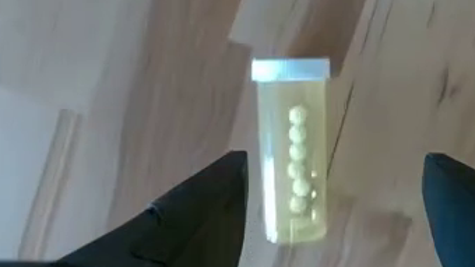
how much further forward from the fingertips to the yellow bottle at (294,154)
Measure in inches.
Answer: 1.9 inches.
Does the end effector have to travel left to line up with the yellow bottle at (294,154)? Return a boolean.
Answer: True
